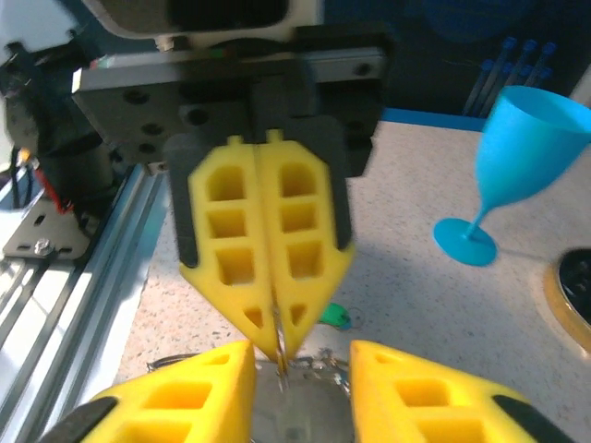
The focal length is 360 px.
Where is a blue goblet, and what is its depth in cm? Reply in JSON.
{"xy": [536, 133], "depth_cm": 28.3}
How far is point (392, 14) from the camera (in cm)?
56.3
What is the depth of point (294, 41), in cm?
11.8
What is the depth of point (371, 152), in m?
0.15
